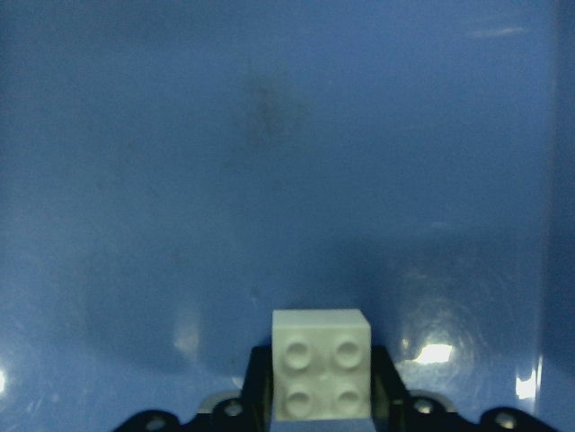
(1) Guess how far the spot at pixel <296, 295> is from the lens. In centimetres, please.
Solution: Roughly 16.6cm from the viewpoint.
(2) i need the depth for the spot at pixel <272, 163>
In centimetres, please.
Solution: I'd say 16.4cm.
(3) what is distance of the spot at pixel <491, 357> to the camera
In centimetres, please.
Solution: 17.1cm, roughly.
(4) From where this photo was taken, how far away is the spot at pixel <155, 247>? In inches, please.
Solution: Around 6.5in.
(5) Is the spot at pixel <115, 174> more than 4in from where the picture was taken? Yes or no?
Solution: Yes.
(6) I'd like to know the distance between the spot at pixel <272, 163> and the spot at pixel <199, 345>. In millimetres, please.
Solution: roughly 78mm
